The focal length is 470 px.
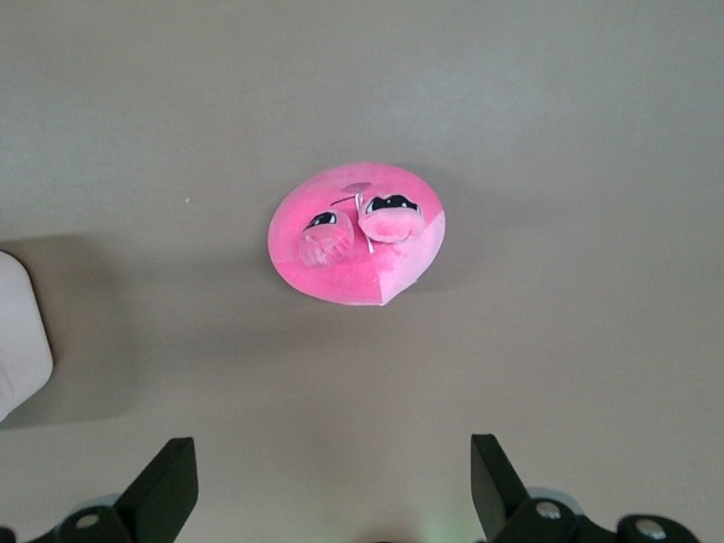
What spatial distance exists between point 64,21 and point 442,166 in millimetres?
460

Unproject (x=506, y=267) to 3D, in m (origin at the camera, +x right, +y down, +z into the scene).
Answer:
(0.178, -0.004, 0.572)

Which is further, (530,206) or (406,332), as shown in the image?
(406,332)

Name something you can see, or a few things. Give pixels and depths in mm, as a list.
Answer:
- toy [357, 231]: 412 mm

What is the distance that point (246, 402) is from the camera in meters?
0.626

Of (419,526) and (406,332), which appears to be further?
(419,526)

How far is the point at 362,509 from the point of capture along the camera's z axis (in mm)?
658

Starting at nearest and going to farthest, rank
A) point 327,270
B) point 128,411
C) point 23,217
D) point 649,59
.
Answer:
point 327,270 < point 649,59 < point 23,217 < point 128,411

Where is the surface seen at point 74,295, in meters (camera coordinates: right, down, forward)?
(-0.372, 0.031, 0.600)

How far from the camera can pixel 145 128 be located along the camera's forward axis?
1.805 ft

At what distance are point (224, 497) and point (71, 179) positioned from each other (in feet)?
1.551

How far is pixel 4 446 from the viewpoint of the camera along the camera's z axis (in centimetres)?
65.3

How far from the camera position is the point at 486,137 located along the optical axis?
1.766ft

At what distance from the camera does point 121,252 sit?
58.6cm

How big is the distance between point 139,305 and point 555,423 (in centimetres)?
57.0

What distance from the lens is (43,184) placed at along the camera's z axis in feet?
1.869

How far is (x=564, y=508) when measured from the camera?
0.337 feet

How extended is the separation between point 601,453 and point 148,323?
0.629 metres
